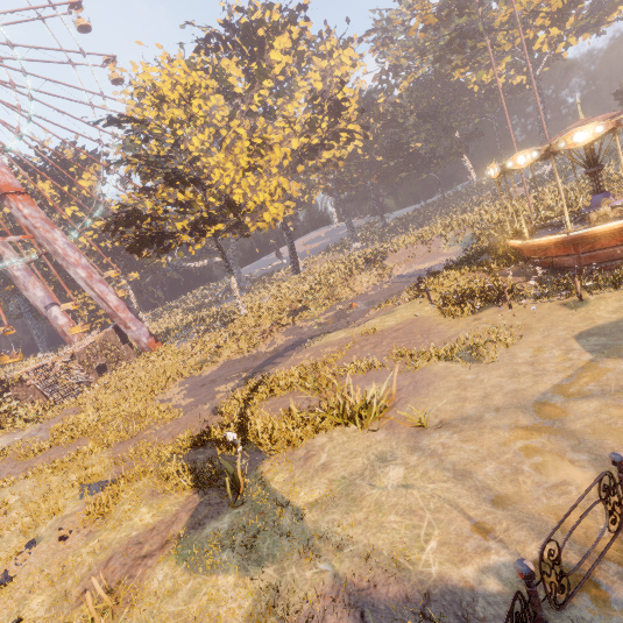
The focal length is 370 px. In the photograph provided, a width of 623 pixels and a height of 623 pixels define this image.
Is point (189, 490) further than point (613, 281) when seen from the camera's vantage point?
No

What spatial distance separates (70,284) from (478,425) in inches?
2345

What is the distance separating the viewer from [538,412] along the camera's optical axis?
757 cm

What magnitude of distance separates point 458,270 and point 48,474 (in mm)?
19875

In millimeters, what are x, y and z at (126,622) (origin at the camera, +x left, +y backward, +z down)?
(2956, -5783, 4941)

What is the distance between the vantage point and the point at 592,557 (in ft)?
15.1

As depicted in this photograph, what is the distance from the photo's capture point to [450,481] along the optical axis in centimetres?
636

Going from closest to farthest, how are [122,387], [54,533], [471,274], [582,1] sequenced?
[54,533] → [471,274] → [122,387] → [582,1]

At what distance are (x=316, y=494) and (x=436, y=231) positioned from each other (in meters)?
33.6

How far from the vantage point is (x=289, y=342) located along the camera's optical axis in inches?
881

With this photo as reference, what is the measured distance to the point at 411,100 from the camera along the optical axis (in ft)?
181

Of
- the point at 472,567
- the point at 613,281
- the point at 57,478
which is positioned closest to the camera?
the point at 472,567

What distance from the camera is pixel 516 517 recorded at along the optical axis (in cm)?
542

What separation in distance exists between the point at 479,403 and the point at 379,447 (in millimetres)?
2476

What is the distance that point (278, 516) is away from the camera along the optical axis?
6.75 metres

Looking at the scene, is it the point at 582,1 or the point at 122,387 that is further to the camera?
the point at 582,1

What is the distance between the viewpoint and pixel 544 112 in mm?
50701

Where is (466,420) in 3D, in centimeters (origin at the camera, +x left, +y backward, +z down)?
(-318, -793, 226)

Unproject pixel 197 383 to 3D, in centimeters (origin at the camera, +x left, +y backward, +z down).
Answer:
(639, -2039, 400)

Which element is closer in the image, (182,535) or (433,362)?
(182,535)

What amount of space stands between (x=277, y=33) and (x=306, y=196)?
30368mm

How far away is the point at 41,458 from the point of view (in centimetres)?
1486

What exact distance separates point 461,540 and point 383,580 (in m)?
1.24
